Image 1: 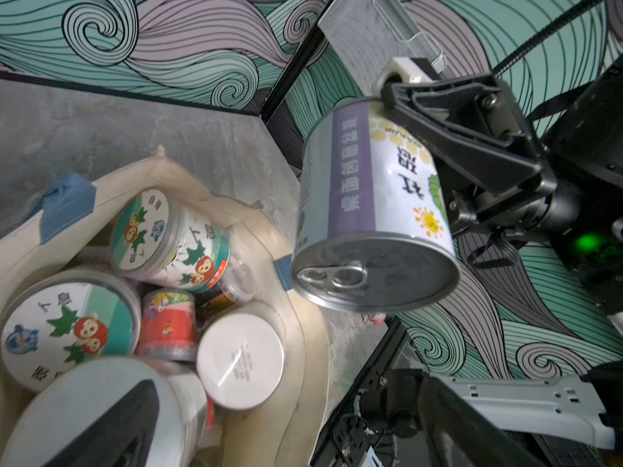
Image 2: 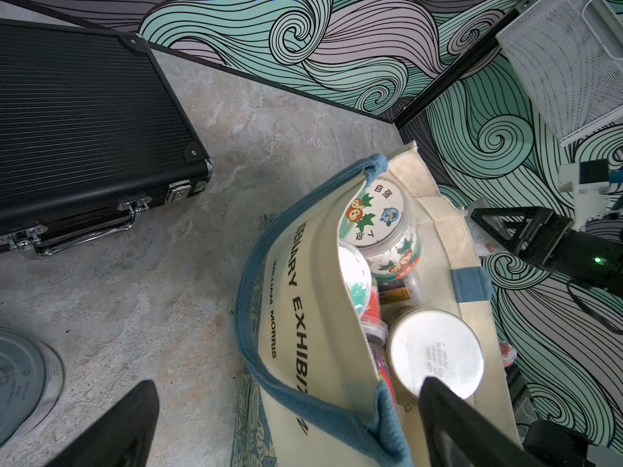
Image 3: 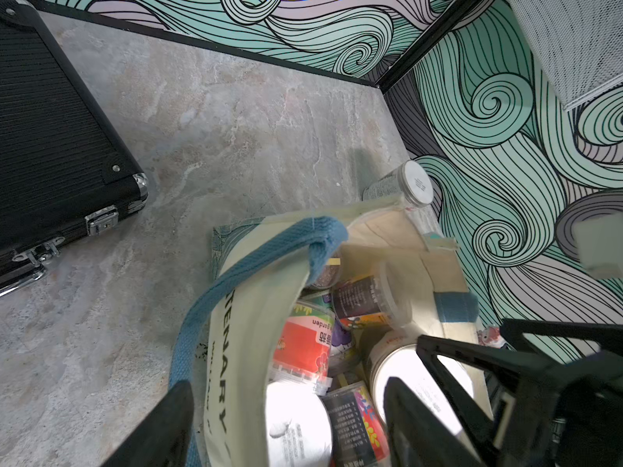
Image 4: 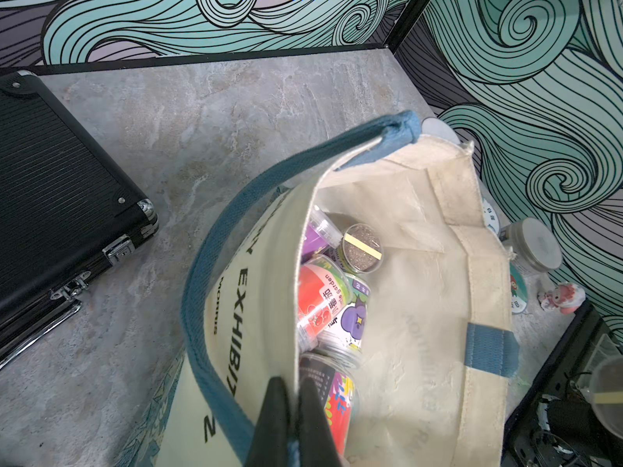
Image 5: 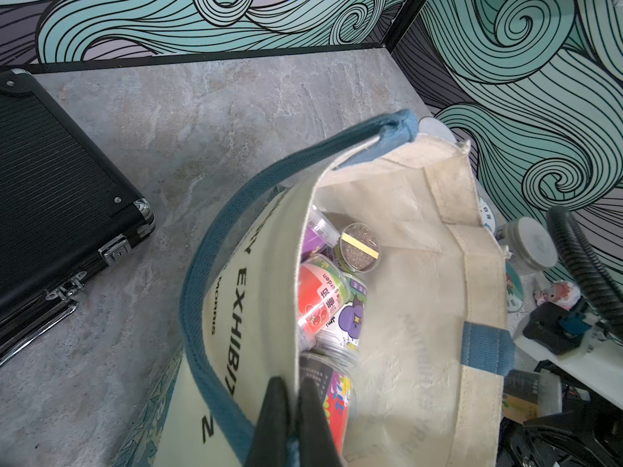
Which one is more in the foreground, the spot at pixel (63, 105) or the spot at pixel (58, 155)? spot at pixel (58, 155)
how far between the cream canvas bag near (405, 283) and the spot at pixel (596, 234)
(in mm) 543
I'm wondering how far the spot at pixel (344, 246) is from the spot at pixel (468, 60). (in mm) 596
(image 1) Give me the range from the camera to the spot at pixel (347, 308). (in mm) 157
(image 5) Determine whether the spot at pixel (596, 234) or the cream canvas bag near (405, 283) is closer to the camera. cream canvas bag near (405, 283)
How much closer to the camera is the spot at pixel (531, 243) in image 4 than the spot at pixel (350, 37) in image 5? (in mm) 220
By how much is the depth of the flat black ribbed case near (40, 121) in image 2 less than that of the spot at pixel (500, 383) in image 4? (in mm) 49
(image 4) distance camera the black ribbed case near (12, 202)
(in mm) 213
